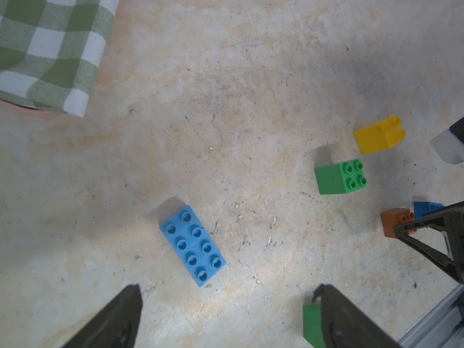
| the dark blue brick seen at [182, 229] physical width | 3 centimeters |
